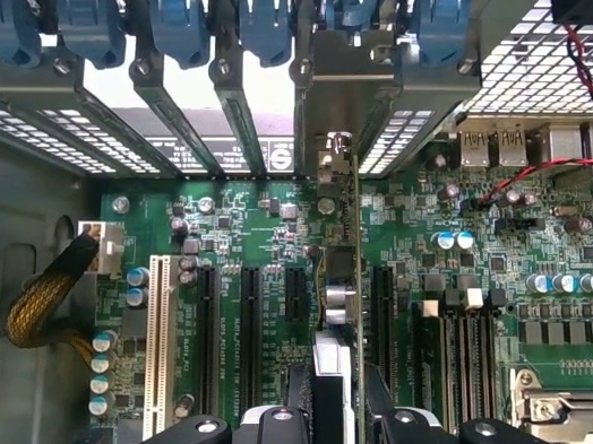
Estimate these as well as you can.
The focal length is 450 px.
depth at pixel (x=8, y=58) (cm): 10.4
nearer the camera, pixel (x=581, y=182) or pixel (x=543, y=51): pixel (x=543, y=51)
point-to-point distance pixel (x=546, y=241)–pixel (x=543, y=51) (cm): 11.6
